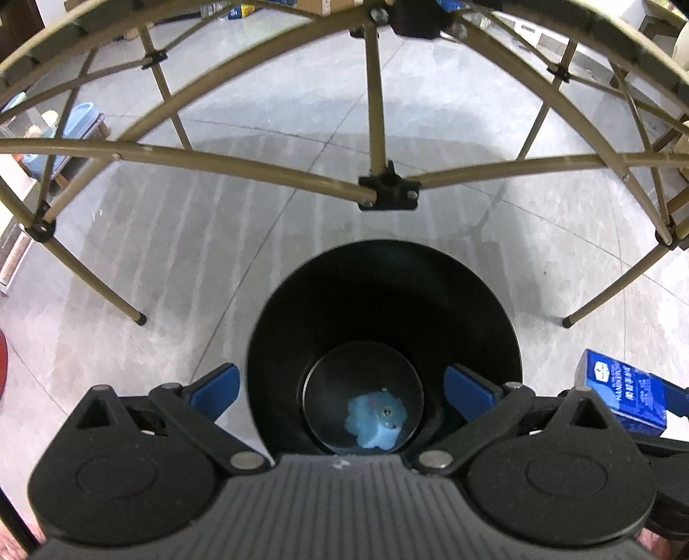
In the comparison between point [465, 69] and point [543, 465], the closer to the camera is point [543, 465].
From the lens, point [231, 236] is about 23.6 inches away.
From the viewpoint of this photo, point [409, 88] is 33.2 inches away.
